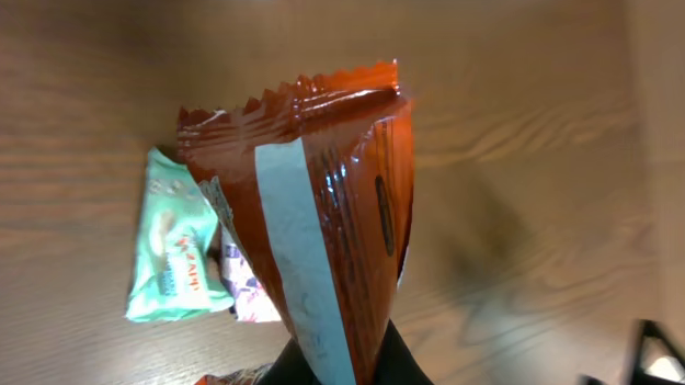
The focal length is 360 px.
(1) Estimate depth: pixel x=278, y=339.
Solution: 32.4cm
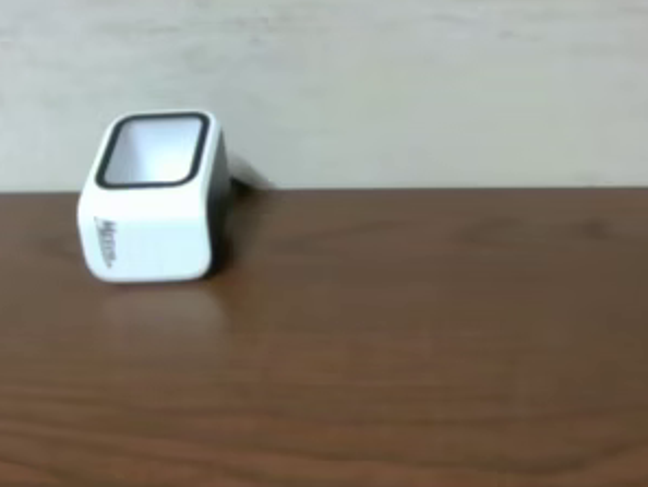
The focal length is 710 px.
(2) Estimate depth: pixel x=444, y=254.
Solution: 49.8cm
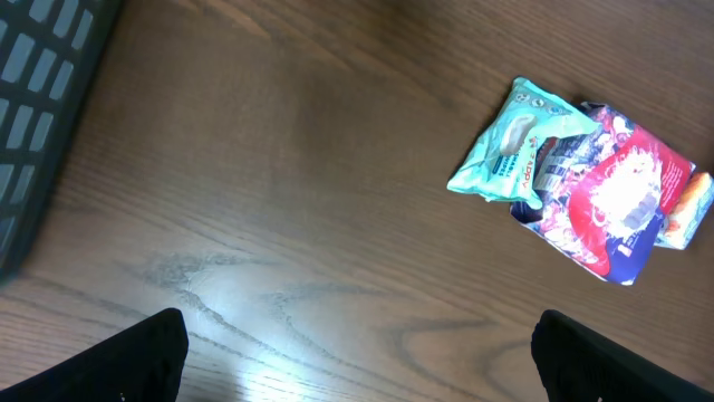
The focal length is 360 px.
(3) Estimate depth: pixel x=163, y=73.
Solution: 29.8cm
